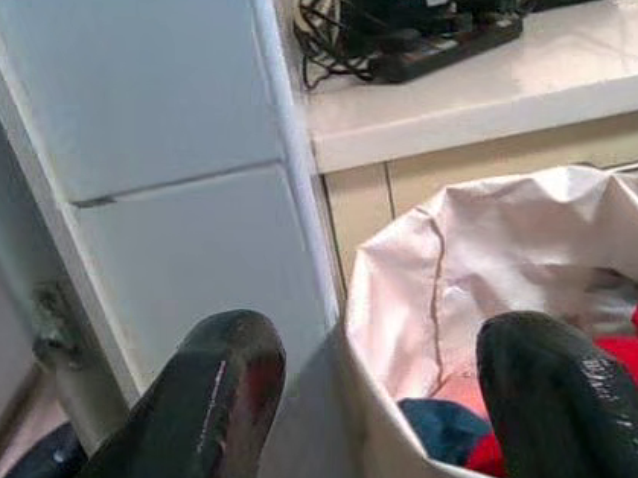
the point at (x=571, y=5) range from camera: 94.4 centimeters
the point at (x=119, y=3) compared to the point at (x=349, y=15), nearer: The point at (x=119, y=3)
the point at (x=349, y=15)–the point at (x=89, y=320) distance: 68.1 centimeters
